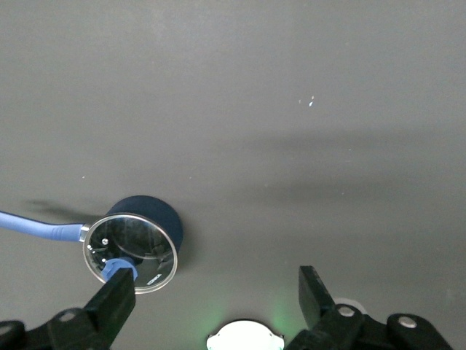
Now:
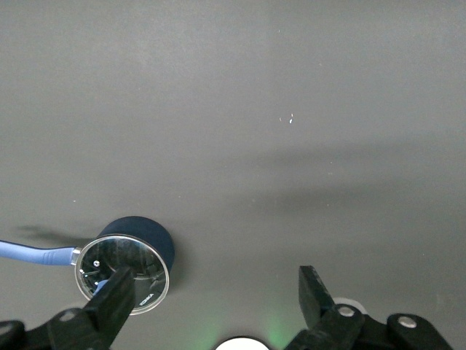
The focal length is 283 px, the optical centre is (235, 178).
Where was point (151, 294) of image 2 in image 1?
[159, 275]
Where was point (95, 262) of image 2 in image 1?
[104, 240]
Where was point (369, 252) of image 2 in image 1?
[381, 243]
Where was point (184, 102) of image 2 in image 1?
[199, 79]
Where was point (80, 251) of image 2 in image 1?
[88, 229]
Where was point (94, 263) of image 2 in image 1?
[102, 241]
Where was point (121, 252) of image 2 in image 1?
[129, 232]
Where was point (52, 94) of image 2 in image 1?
[62, 64]
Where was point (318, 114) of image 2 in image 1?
[340, 97]
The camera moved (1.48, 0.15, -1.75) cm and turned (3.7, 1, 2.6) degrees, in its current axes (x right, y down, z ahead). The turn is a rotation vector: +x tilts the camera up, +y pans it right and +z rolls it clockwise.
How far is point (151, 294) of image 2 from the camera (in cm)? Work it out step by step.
Match in image 1: (159, 275)
Lens distortion: small
Without the rotation = (159, 275) rotated by (-3.7, -1, -2.6) degrees = (157, 300)
Shift in x = 157 − 151 = 6 px, too small to triangulate
Estimated depth ≈ 54.2 cm
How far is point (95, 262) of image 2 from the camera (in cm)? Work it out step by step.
Match in image 1: (104, 240)
Lens distortion: small
Without the rotation = (104, 240) rotated by (-3.7, -1, -2.6) degrees = (99, 266)
Shift in x = 99 − 95 = 4 px, too small to triangulate
Estimated depth ≈ 53.1 cm
